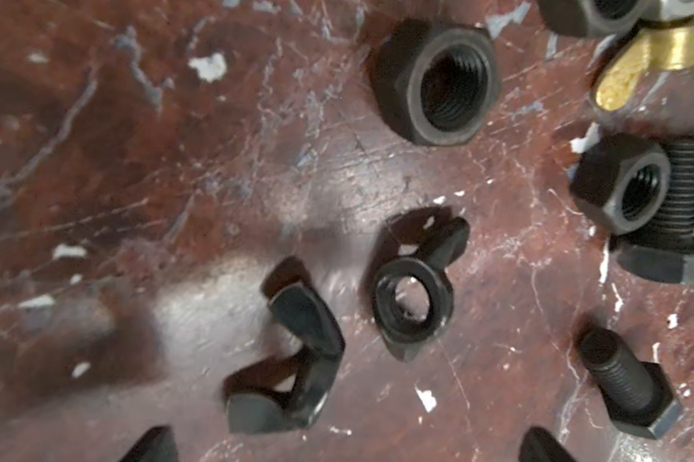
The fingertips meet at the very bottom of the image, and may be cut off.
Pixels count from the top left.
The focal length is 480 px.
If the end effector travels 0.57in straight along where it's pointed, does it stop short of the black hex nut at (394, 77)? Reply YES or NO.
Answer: YES.
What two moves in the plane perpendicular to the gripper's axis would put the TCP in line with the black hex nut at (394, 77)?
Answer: Right: 0.4in, up: 2.5in.
